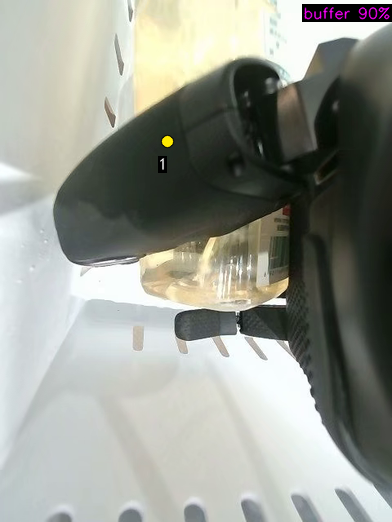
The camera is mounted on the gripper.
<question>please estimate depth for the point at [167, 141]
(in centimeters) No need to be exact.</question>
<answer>5cm, roughly.</answer>
